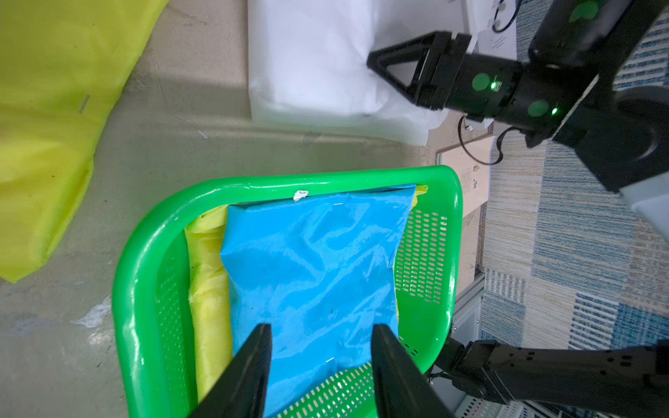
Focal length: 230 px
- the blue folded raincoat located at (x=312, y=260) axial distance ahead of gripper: 10.7 centimetres
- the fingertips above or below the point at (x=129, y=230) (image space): below
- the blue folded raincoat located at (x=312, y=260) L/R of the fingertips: left
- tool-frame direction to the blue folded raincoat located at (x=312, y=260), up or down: down
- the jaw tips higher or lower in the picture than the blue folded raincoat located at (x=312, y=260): lower
